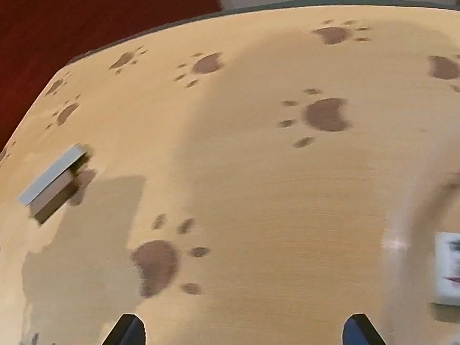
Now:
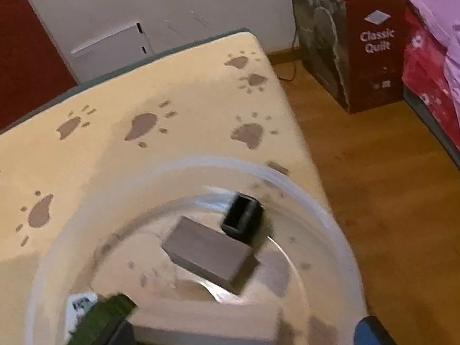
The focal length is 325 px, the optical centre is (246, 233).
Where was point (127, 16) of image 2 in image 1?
out of view
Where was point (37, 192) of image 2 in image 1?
[311, 90]
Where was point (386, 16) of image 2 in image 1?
out of view
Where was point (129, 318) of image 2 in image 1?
out of view
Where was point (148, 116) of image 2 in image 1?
[448, 61]
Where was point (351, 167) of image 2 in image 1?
out of view
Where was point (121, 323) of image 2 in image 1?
on the gripper
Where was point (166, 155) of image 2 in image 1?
out of view
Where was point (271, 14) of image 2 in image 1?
out of view
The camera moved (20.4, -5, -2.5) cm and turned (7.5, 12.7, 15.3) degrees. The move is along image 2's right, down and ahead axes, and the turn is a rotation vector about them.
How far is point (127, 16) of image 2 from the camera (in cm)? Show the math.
Same point in image 1: out of view, so can't triangulate
Depth ≈ 126.0 cm
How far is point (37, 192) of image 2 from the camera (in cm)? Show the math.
Same point in image 1: (311, 90)
Lens distortion: too large to triangulate
Depth ≈ 31.4 cm
